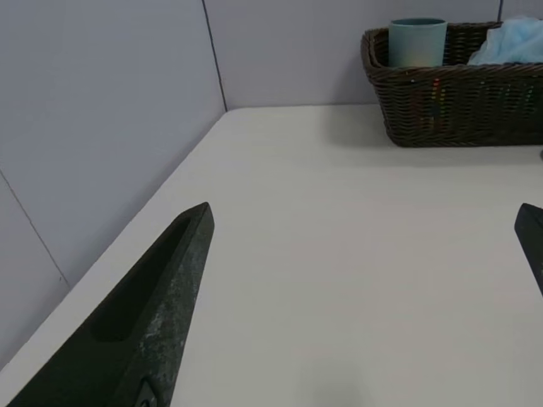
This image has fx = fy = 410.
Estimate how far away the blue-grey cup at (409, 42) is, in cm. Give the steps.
True size ≈ 6.9 cm
Edges: (389, 42), (444, 42)
Size in pixels = 444 − 389 = 55 px
Distance = focal length × true size ÷ size in pixels = 410 × 6.9 ÷ 55 = 51.4 cm
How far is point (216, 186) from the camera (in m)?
0.430
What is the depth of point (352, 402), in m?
0.223
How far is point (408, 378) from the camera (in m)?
0.232
